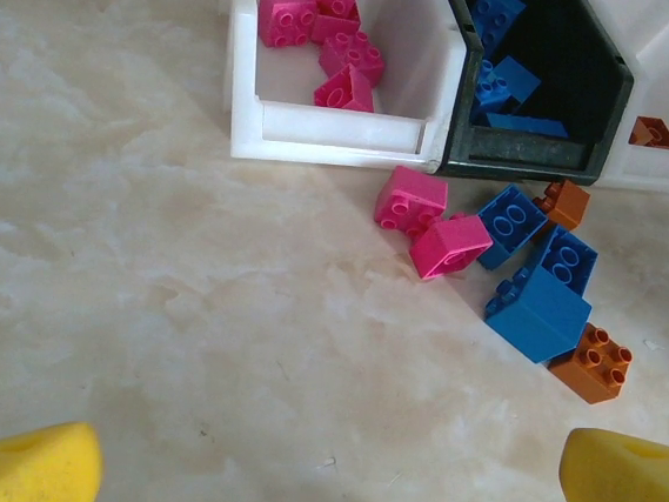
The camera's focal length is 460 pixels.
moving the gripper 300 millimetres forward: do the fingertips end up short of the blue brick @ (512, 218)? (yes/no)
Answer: No
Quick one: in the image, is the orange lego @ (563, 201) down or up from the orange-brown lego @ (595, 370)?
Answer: Up
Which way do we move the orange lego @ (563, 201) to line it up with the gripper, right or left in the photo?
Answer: Left
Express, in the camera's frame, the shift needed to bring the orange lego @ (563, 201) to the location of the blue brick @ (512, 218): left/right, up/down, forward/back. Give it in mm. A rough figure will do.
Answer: Left by 35 millimetres, down by 11 millimetres and back by 6 millimetres
